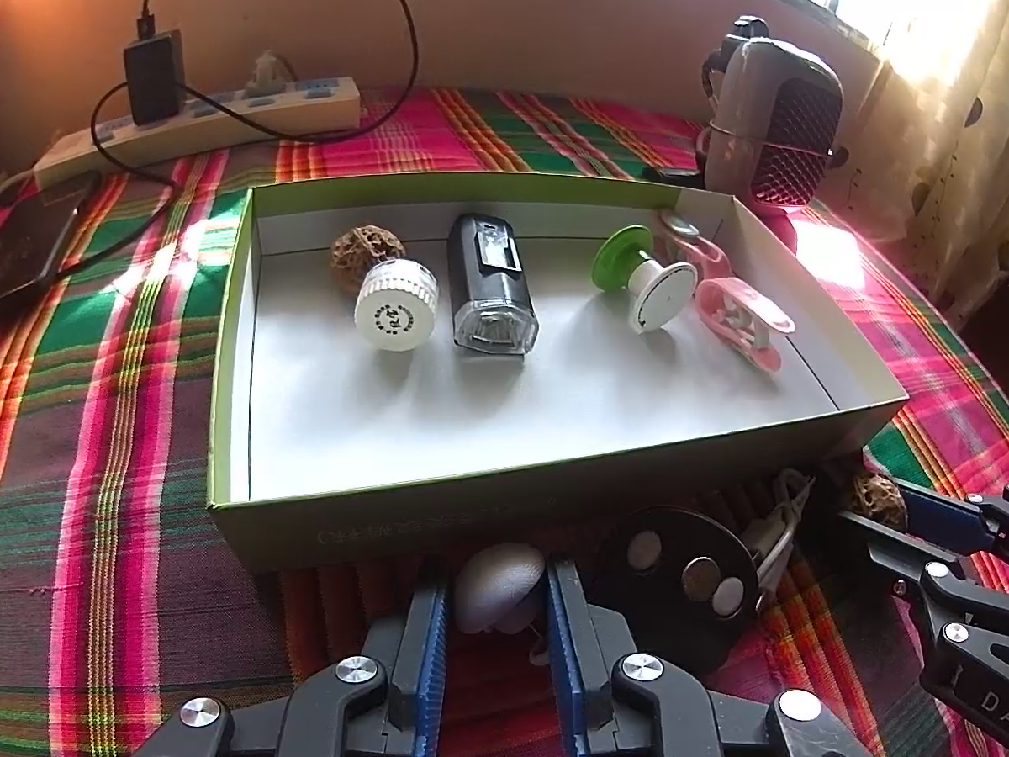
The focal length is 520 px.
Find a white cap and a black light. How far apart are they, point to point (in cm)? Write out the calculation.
White cap: pixel (396, 305), depth ≈ 15.9 cm
Black light: pixel (493, 283), depth ≈ 17.2 cm
Offset across the image ≈ 3.3 cm
Depth offset = 17.2 - 15.9 = 1.3 cm
Distance = √(offset across the image² + depth offset²) = √(3.3² + 1.3²) = 3.5 cm
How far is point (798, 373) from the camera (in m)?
0.21
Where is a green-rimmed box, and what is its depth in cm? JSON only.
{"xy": [411, 531], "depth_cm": 12.0}
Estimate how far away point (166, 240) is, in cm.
20.8
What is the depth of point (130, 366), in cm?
15.7
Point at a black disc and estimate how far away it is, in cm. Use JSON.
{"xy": [689, 590], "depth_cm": 11.9}
